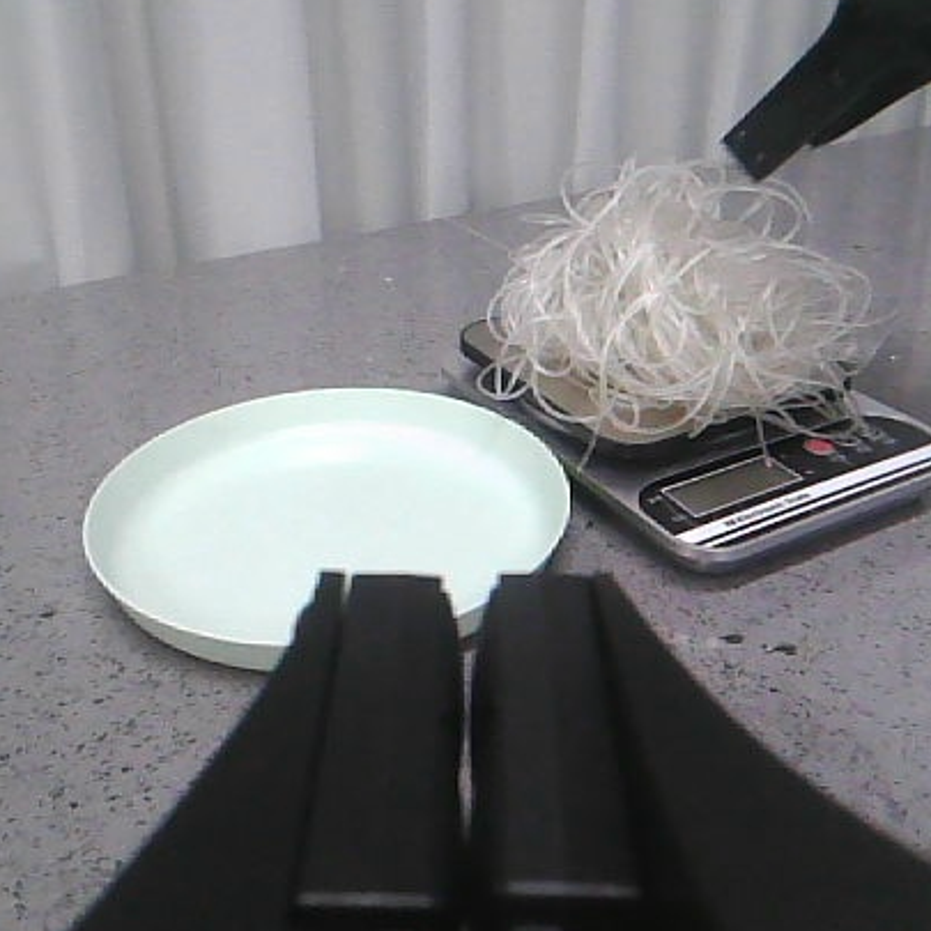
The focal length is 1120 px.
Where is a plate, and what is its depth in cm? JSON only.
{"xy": [327, 518], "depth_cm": 45.1}
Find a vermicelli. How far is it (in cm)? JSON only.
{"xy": [679, 304], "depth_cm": 43.0}
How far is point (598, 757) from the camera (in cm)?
8.8
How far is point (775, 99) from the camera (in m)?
0.41
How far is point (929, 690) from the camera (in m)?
0.36
